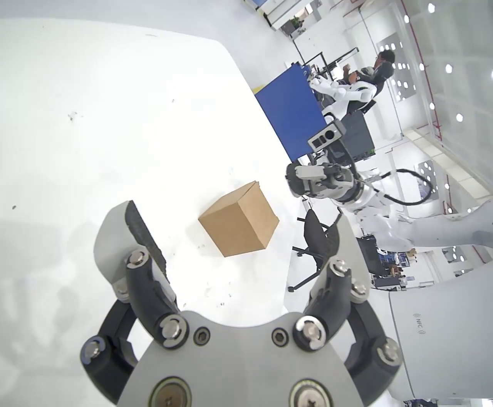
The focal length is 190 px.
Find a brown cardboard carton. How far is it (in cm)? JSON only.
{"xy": [242, 222], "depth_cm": 25.7}
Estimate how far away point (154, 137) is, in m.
0.271
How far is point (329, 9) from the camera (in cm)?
491.7
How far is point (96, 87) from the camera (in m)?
0.221
